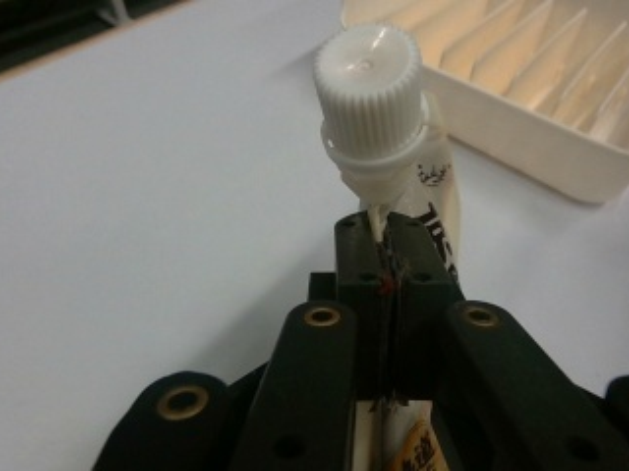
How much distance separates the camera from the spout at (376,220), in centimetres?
10.1
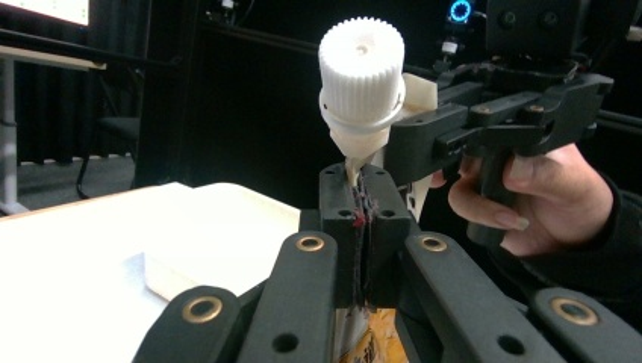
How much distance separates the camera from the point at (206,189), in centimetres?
39.8
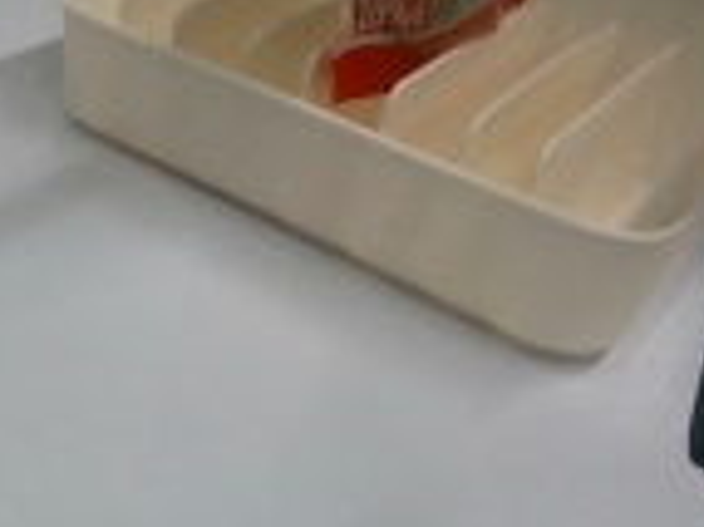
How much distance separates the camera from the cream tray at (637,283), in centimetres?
32.0
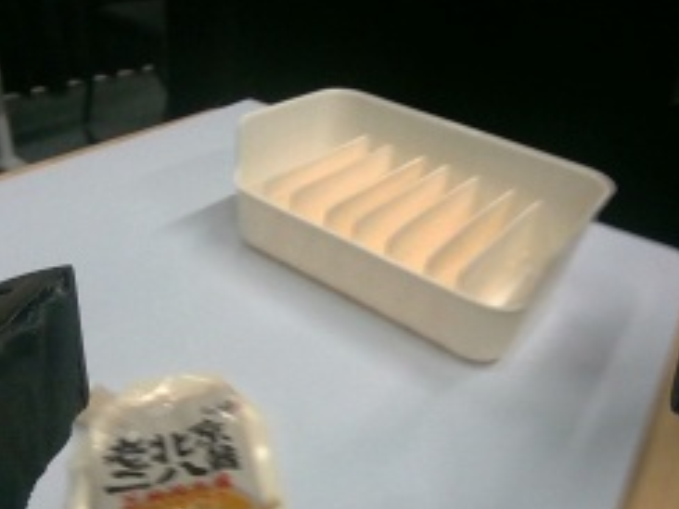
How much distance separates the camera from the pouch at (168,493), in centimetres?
25.4
